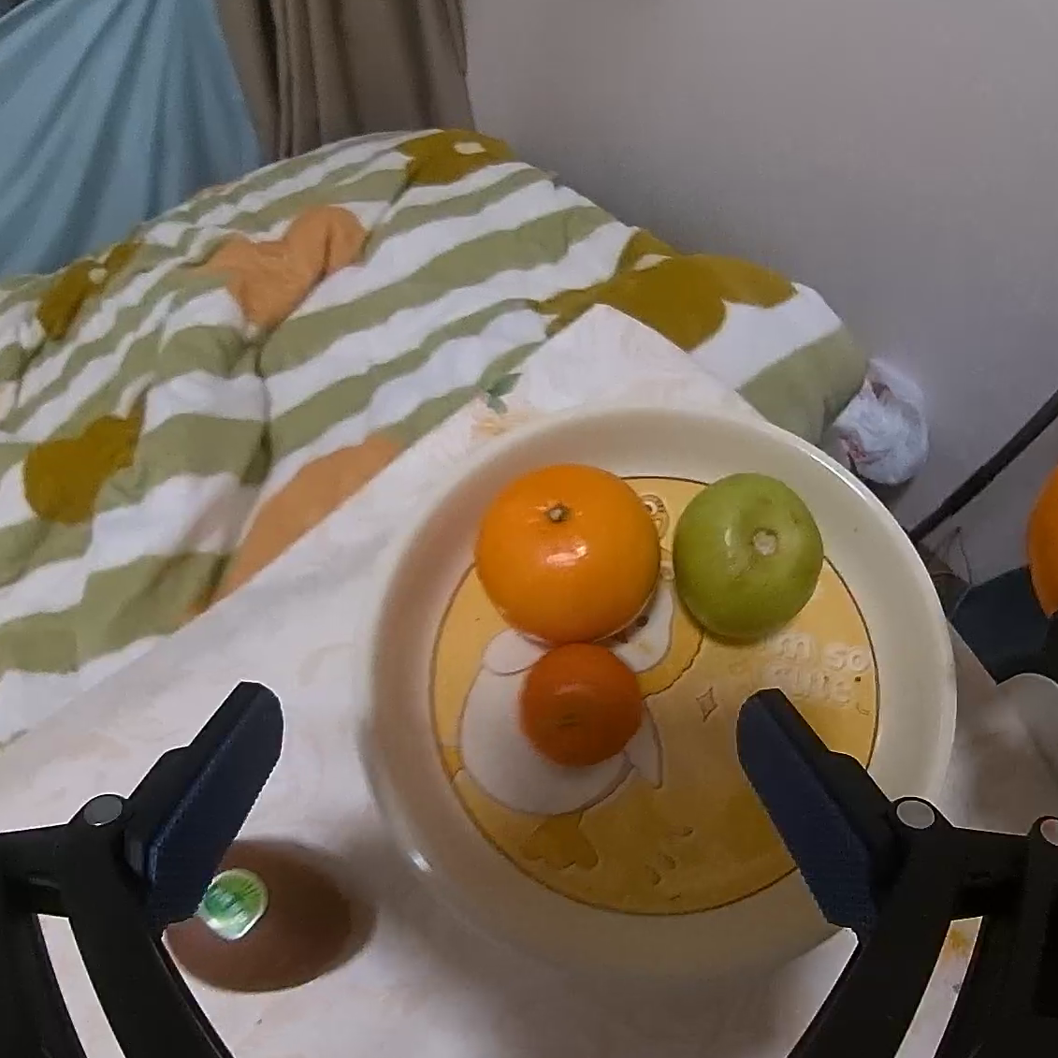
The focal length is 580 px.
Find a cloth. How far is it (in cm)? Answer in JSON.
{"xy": [95, 724], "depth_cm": 18.8}
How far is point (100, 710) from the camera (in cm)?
19.3
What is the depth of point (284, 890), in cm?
13.1
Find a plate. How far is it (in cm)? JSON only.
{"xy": [914, 612], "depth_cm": 16.8}
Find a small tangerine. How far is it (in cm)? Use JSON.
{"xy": [581, 717], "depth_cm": 15.4}
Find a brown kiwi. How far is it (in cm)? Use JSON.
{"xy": [264, 916], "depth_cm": 12.2}
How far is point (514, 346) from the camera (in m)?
0.46
